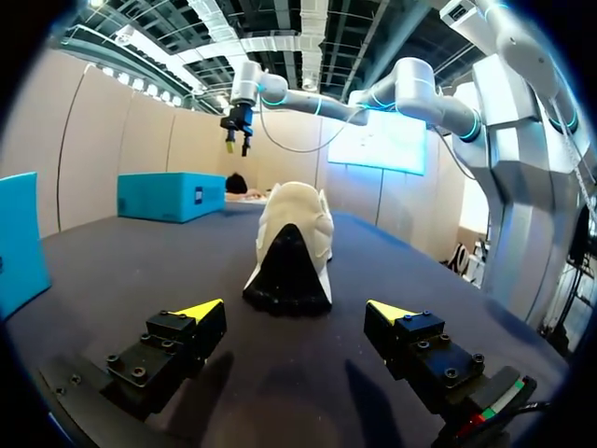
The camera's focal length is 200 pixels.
Give me the depth of pixel (423, 238). 7.4 feet
Give me the depth of pixel (360, 101). 2.2 feet
Give me the depth of pixel (326, 172). 7.4 feet
